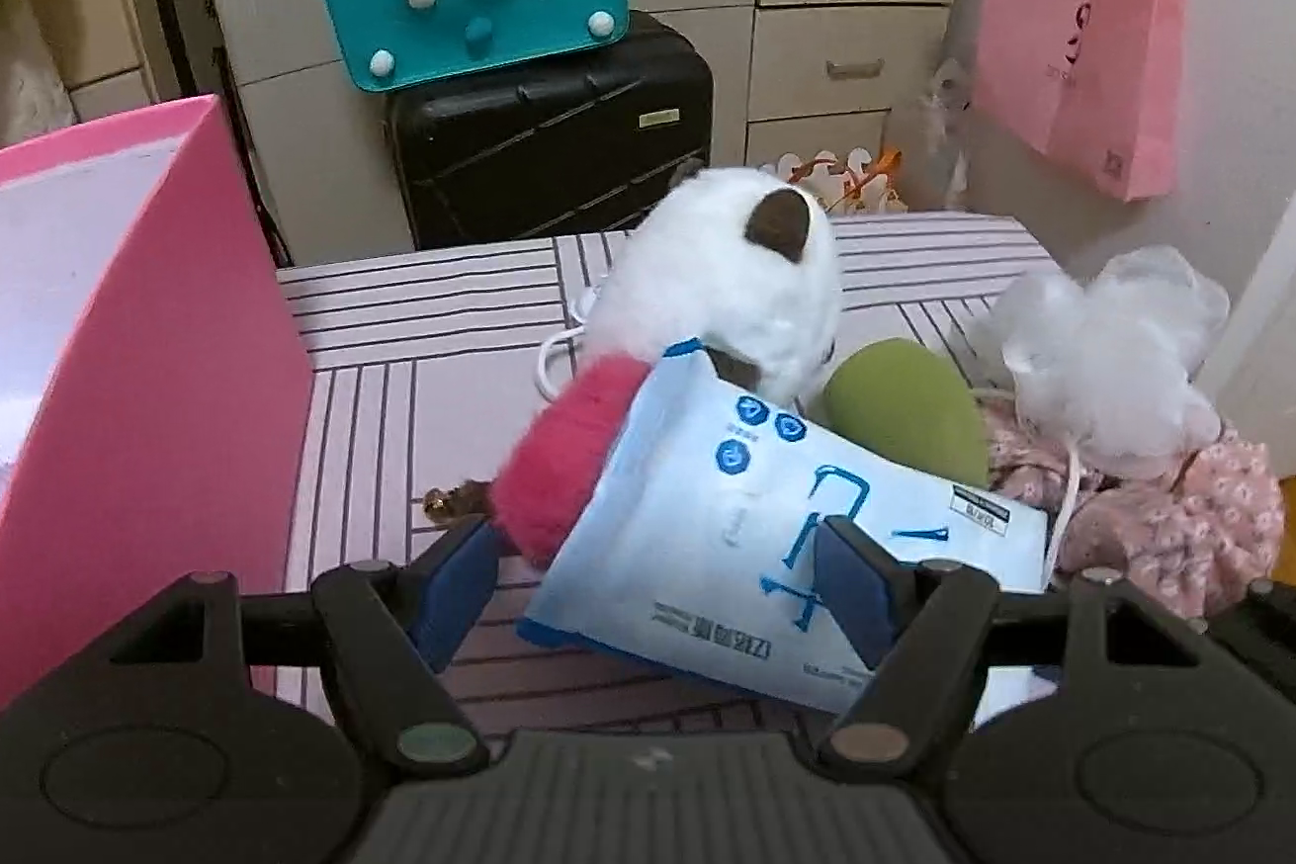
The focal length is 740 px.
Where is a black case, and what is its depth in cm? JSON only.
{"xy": [571, 141], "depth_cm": 75.7}
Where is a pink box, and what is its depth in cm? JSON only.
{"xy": [83, 369], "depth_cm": 10.3}
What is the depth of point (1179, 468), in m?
0.176
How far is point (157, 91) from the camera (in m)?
0.860
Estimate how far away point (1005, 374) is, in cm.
20.8
